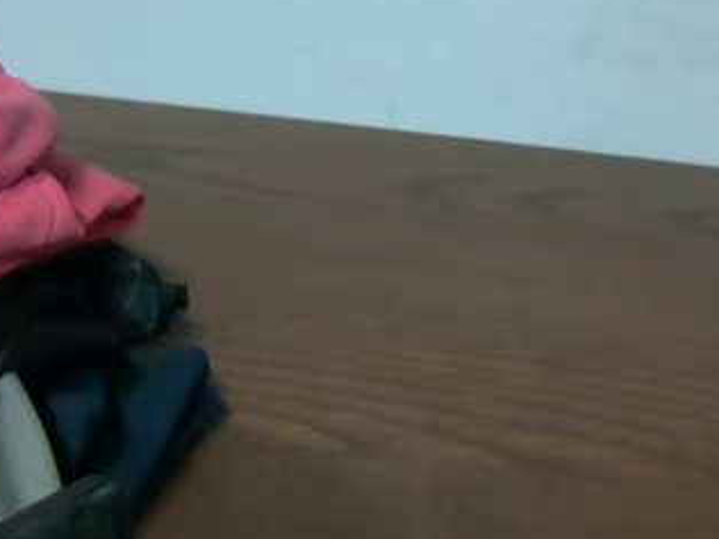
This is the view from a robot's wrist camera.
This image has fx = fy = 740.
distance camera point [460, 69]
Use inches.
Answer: approximately 22.5 inches
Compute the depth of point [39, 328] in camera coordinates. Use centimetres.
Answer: approximately 28.7 centimetres
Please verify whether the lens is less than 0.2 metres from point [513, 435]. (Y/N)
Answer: N
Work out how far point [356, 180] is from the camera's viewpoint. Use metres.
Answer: approximately 0.529 metres
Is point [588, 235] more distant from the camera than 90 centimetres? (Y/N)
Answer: N
